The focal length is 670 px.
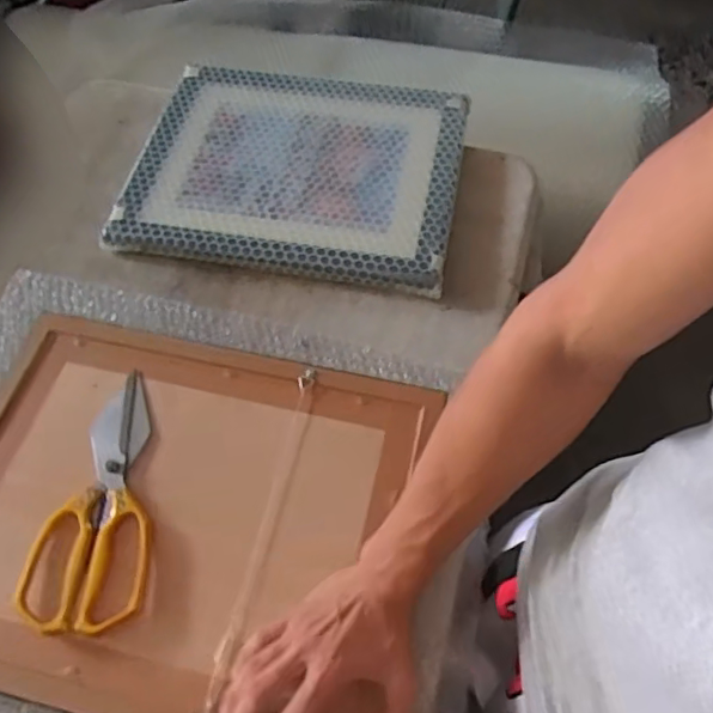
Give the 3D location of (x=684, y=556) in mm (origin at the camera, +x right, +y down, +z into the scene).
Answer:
(142, 87, 287)

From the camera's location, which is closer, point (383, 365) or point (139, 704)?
point (139, 704)

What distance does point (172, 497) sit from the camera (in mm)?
560

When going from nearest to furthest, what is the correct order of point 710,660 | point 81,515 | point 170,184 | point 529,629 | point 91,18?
1. point 710,660
2. point 529,629
3. point 81,515
4. point 170,184
5. point 91,18

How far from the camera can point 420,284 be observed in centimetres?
67.3

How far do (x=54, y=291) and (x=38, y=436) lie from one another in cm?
16.7

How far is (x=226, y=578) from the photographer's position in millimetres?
531

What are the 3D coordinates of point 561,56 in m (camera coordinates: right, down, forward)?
(0.324, -0.473, 1.052)

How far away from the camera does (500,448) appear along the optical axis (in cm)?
39.9

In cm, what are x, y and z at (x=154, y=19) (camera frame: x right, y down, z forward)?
(-31.5, -52.5, 103.9)

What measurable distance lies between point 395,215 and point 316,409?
0.240 metres

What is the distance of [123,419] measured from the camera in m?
0.599

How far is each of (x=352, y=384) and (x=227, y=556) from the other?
187 millimetres

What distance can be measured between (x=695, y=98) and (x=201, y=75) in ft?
5.919

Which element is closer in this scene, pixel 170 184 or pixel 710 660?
pixel 710 660

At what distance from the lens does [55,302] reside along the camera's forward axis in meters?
0.692

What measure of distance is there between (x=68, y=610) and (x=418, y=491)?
28.6 cm

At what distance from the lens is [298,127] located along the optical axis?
2.599 ft

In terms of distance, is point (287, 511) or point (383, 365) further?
point (383, 365)

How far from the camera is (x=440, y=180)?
739mm

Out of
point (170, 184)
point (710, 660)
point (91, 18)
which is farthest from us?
point (91, 18)

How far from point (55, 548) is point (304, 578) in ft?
0.662

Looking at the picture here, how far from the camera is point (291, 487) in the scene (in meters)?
0.571
